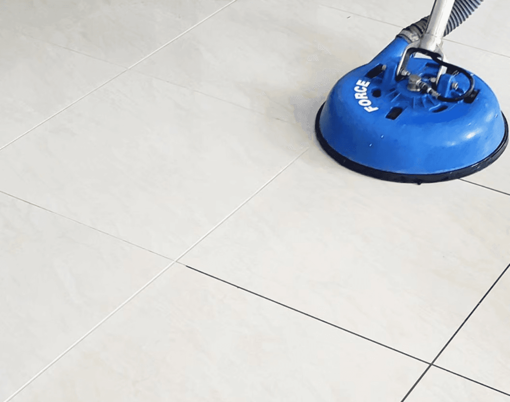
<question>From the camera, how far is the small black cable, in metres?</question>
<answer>Looks like 2.30 m.</answer>
